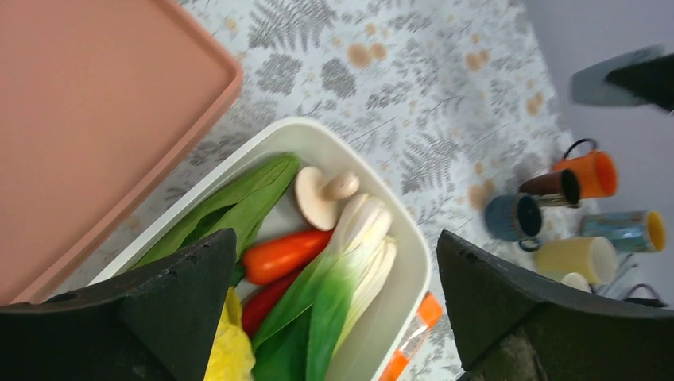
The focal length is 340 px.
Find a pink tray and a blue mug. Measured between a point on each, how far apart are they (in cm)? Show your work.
Pink tray: pixel (120, 78), depth ≈ 35.5 cm
Blue mug: pixel (513, 216), depth ≈ 54.9 cm
Gap across the image ≈ 53.6 cm
Depth gap = 54.9 - 35.5 = 19.4 cm
Distance = √(gap across the image² + depth gap²) = √(53.6² + 19.4²) = 57.0 cm
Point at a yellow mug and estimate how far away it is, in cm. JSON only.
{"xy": [583, 255], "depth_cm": 57.0}
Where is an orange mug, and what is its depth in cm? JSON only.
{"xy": [593, 167], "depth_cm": 64.5}
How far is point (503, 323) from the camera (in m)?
0.09
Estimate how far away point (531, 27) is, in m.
0.77
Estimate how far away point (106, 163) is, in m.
0.34
